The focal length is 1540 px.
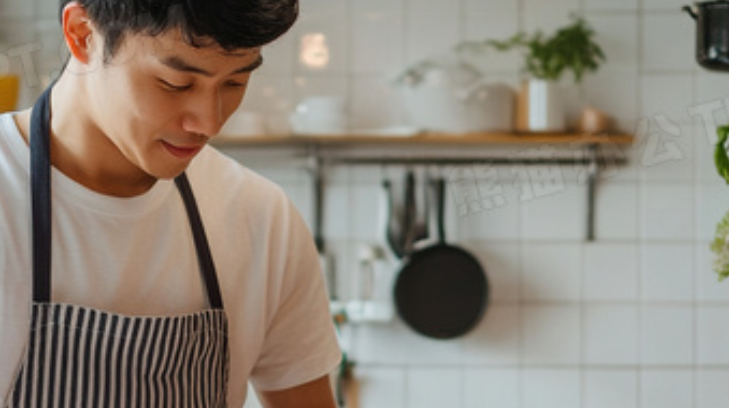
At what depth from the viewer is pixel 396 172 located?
11.6 ft

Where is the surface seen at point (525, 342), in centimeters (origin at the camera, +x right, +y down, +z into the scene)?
(36, 31, 349)

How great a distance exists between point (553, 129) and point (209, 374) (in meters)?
1.73

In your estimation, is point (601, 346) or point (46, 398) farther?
point (601, 346)

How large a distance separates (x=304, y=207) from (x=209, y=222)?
1.70 meters

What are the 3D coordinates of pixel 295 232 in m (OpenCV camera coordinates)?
(-0.09, 0.04, 1.90)

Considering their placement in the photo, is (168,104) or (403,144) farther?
(403,144)

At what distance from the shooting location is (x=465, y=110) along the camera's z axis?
3384mm

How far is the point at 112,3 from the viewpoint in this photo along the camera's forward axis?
1544 mm

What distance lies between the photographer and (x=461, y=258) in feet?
11.4

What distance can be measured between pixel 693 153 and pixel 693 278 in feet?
0.92

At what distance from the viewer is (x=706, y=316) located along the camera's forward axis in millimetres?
3473

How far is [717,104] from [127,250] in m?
2.05

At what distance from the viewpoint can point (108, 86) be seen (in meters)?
1.61

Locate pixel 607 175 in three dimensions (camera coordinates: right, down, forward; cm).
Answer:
(55, -6, 350)

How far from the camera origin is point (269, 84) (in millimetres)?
3551

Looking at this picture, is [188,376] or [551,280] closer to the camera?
[188,376]

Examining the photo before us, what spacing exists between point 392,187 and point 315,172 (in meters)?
0.18

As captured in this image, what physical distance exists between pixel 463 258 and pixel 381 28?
557 millimetres

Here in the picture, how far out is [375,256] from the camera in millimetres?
3457

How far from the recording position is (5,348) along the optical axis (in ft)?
5.39
